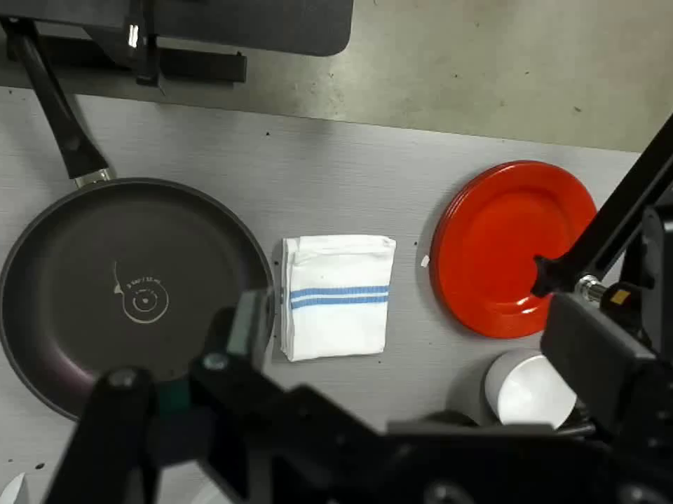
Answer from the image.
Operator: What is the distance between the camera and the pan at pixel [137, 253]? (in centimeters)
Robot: 61.6 centimetres.
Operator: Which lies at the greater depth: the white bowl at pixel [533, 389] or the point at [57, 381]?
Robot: The white bowl at pixel [533, 389].
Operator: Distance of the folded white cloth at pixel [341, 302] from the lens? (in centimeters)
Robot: 68.5 centimetres.
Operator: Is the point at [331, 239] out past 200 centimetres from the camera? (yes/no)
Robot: No.
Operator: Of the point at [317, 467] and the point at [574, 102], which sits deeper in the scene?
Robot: The point at [574, 102].
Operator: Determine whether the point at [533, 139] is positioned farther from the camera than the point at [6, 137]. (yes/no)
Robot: Yes.
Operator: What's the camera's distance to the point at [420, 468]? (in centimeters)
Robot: 7.7 centimetres.
